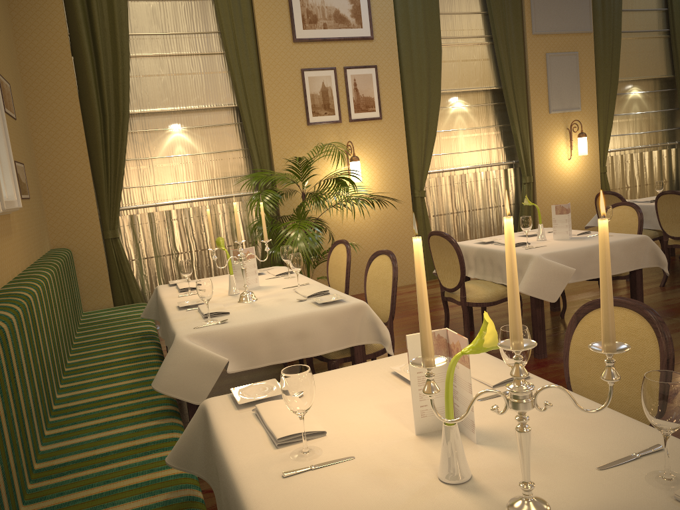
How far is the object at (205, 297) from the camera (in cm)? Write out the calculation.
Edges: (206, 278), (206, 324)
Actual size ≈ 24.4 cm
Size in the image = 324 − 278 = 46 px
Focal length ≈ 590 px
Distance from the camera = focal length × actual size ÷ size in the image = 590 × 24.4 ÷ 46 = 313.0 cm
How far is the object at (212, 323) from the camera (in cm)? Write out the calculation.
Edges: (193, 327), (227, 320)
Actual size ≈ 17.7 cm
Size in the image = √((227 − 193)² + (327 − 320)²) = 35 px
Distance from the camera = focal length × actual size ÷ size in the image = 590 × 17.7 ÷ 35 = 298.4 cm
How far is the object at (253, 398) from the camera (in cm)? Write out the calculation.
Edges: (234, 396), (280, 385)
Actual size ≈ 15.7 cm
Size in the image = √((280 − 234)² + (396 − 385)²) = 47 px
Distance from the camera = focal length × actual size ÷ size in the image = 590 × 15.7 ÷ 47 = 197.1 cm
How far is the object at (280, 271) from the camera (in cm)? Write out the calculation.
Edges: (267, 271), (291, 269)
Actual size ≈ 18.5 cm
Size in the image = √((291 − 267)² + (271 − 269)²) = 24 px
Distance from the camera = focal length × actual size ÷ size in the image = 590 × 18.5 ÷ 24 = 454.8 cm
